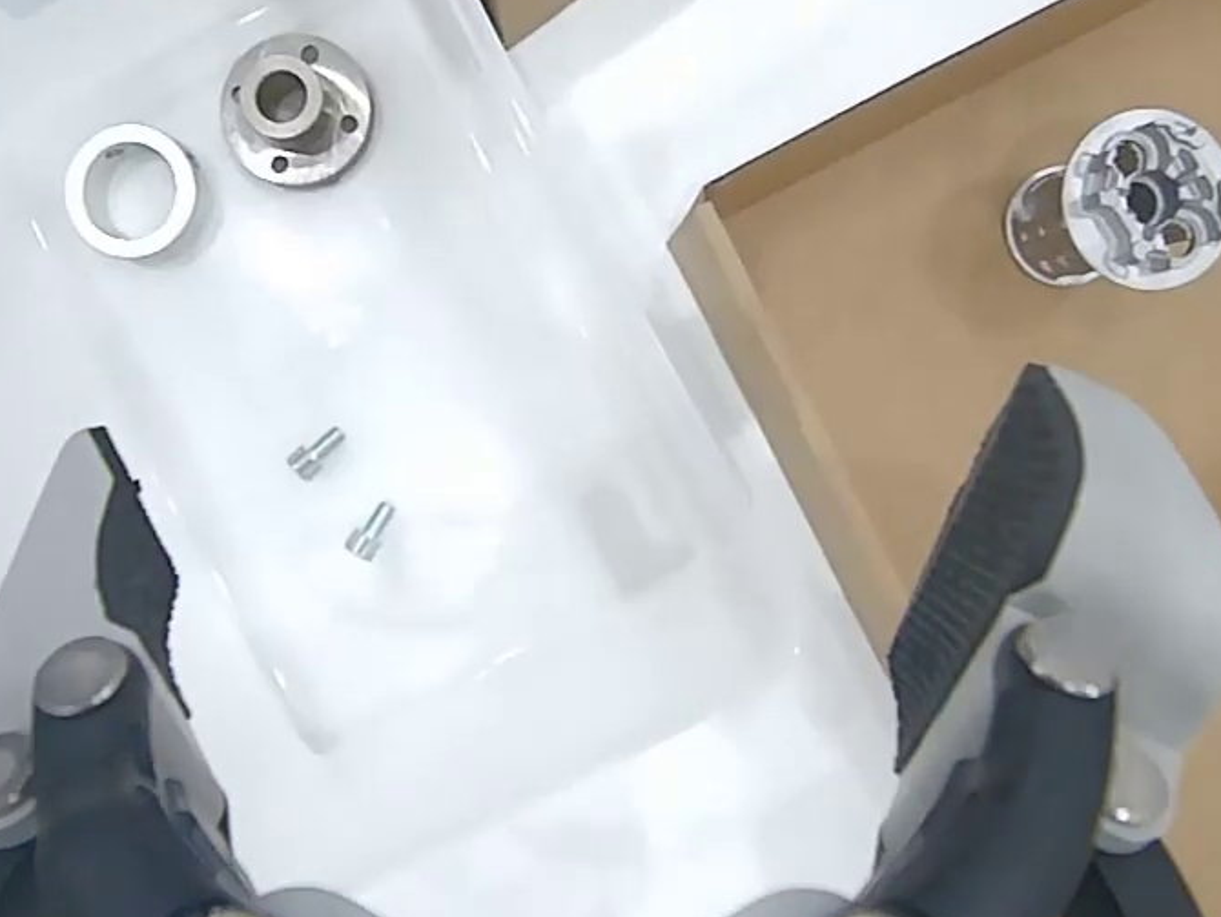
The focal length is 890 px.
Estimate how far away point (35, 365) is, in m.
0.33
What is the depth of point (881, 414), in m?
0.33
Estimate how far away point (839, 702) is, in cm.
33.9
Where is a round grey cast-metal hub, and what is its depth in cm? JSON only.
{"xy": [1141, 203], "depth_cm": 27.8}
